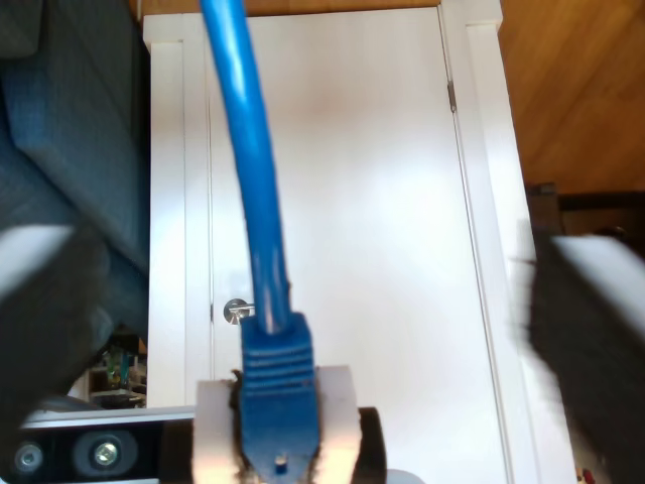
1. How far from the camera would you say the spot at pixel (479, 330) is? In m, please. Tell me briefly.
1.42m, roughly.
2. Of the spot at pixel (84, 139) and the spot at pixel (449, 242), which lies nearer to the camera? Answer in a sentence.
It looks like the spot at pixel (84, 139) is nearer.
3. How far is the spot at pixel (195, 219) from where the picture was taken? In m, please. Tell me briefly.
Maybe 1.41m.
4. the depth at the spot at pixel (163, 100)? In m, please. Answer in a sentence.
It's 1.51m away.
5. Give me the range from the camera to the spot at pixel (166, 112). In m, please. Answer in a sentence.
Its depth is about 1.50m.
